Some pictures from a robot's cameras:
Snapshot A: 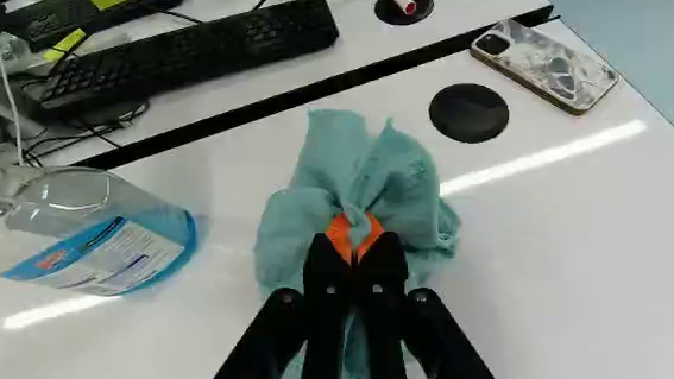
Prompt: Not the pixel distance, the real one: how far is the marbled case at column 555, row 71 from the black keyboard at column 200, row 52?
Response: 0.471 m

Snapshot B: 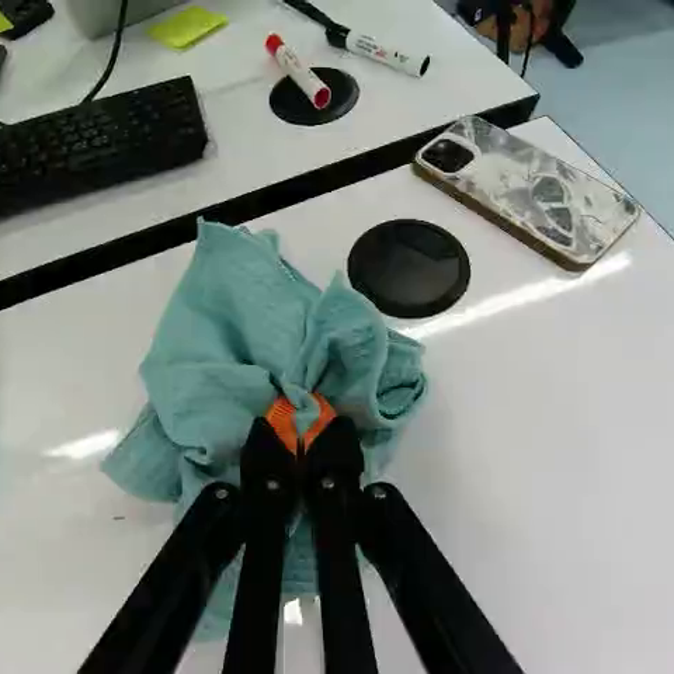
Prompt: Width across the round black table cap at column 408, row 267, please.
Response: 0.089 m

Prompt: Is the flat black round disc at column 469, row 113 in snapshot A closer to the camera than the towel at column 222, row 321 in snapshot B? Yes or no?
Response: no

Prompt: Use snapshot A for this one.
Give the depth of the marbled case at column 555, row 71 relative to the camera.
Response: 0.340 m

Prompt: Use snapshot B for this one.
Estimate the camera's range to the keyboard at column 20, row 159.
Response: 0.300 m

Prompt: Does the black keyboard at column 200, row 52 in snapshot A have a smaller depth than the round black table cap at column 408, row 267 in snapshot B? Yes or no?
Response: no

